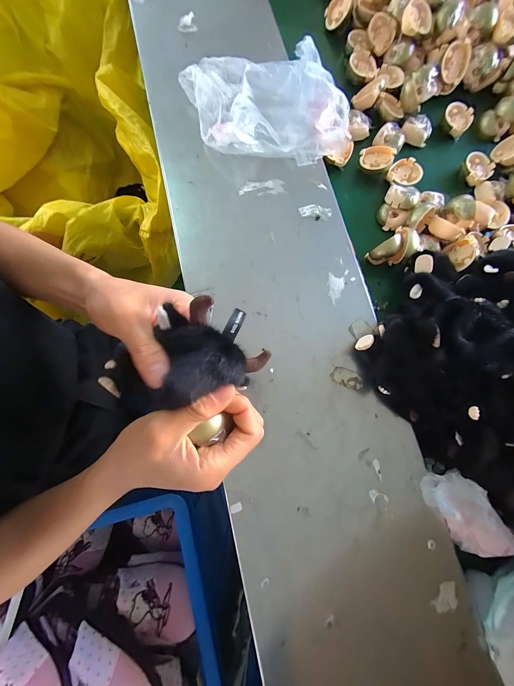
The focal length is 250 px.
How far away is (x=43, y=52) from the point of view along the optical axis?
0.637 metres

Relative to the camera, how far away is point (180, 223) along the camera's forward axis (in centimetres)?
36.0

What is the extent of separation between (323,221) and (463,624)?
0.503 metres

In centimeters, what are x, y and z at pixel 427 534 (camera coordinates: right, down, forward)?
(19.4, 21.7, 28.5)

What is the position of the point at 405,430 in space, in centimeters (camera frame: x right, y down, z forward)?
(18.3, 10.7, 30.8)

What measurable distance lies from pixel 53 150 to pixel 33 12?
282 millimetres

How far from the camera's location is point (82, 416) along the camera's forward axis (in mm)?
345

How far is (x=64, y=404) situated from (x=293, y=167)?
0.472m

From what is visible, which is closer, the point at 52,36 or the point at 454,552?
the point at 454,552

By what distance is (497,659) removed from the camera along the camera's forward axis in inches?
10.13

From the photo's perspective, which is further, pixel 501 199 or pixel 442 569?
pixel 501 199

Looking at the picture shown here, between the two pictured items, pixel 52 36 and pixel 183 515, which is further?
pixel 52 36

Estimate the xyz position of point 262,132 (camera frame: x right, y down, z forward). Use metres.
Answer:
(0.008, -0.300, 0.352)

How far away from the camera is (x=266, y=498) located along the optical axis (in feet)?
0.948

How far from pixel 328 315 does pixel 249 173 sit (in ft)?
0.807

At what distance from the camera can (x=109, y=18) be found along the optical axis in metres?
0.581

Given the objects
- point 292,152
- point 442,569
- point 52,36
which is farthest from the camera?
point 52,36

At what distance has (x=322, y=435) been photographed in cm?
30.3

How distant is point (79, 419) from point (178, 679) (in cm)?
49.0

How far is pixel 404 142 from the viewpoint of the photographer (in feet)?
1.328

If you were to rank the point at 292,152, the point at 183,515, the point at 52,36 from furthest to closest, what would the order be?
the point at 52,36, the point at 183,515, the point at 292,152

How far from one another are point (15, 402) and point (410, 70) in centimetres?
76.7

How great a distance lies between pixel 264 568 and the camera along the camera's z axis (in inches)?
10.90
